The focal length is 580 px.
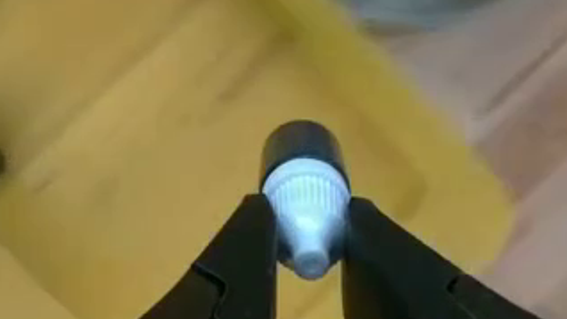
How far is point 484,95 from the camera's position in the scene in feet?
0.934

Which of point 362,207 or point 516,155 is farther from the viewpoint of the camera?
point 516,155

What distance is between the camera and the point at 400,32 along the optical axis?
0.909 ft

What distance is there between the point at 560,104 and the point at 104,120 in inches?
8.79

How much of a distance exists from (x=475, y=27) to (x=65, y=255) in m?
0.225

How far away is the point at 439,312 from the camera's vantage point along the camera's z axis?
0.220 ft

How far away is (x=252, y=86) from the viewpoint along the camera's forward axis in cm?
27.2

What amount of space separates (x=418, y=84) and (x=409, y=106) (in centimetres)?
6.4

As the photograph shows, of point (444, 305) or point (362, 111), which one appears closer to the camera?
point (444, 305)

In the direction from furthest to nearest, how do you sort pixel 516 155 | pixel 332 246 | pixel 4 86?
pixel 516 155
pixel 4 86
pixel 332 246

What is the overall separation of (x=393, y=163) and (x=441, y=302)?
0.217 metres

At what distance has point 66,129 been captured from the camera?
265mm

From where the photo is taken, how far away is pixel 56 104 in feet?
0.863

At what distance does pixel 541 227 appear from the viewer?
0.966 feet

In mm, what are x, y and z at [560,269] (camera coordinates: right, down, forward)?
(140, 56, 298)

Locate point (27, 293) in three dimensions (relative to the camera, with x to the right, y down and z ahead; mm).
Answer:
(-120, 62, 269)

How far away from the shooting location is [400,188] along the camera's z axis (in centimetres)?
28.4

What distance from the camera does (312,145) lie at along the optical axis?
0.385 feet

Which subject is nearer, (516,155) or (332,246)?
(332,246)

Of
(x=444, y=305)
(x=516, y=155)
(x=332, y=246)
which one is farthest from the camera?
(x=516, y=155)

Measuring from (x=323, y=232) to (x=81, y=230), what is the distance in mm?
200

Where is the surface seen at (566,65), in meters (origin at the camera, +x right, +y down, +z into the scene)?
(0.141, -0.047, 0.288)

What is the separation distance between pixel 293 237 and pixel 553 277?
24.4 centimetres
